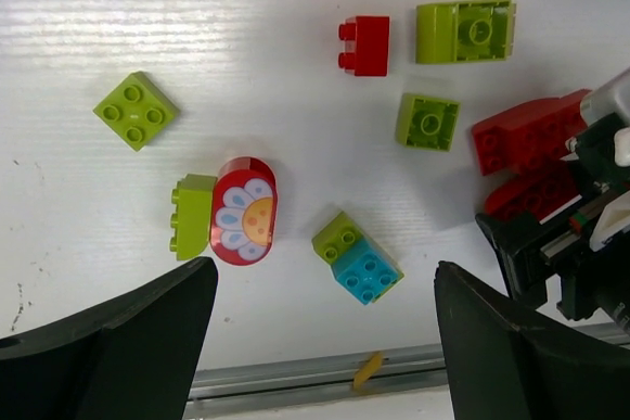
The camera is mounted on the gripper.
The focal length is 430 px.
<question>If the gripper's shell got scuffed by the green brick at [136, 111], which side, left or right in the camera's view, would the scuff least likely be on?</question>
<answer>right</answer>
<question>Cutting away the image from the top down, is the green brick at [136, 111] gone before the lime brick at [191, 195]?</question>
<answer>yes</answer>
